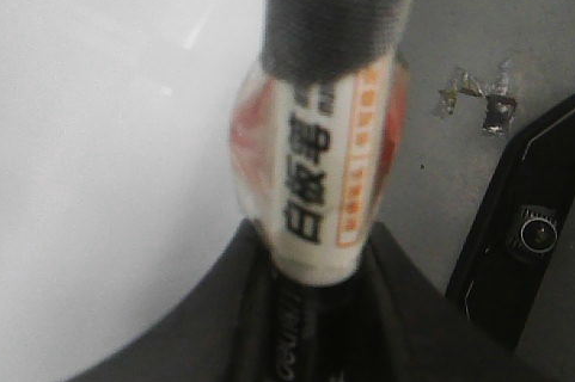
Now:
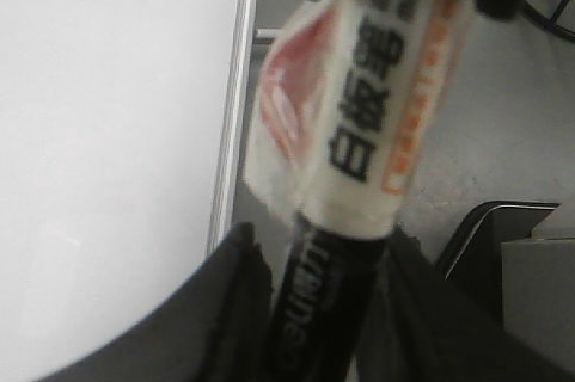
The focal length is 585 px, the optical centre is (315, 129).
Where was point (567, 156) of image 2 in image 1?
out of view
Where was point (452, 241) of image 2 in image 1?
[549, 113]
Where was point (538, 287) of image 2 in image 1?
out of view
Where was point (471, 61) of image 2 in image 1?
out of view
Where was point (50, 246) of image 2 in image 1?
out of view
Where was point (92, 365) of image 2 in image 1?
on the gripper
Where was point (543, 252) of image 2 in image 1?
out of view
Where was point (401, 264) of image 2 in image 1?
on the gripper
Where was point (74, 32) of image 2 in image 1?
out of view
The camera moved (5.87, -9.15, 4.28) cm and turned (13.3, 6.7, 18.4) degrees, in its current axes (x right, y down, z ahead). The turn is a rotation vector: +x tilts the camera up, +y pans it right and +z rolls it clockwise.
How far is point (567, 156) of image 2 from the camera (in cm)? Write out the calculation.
Match in image 1: out of view, so can't triangulate
Depth by eye ~ 109.0 cm
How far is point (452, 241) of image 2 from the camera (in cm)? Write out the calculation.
Match in image 1: (549, 113)
Lens distortion: small
Without the rotation = (549, 113) rotated by (-13.3, -6.7, -18.4) degrees = (480, 185)
Shift in y = 185 - 241 = -56 px
Pixels from centre = 185 - 129 = 56 px
Depth = (focal length * move down - pixels from centre * move ahead) / shift = (585 * (-9.15) - 56 * 4.28) / (-56) = (-5352.75 - 239.68) / (-56) = -5592.43 / (-56) = 99.9 cm
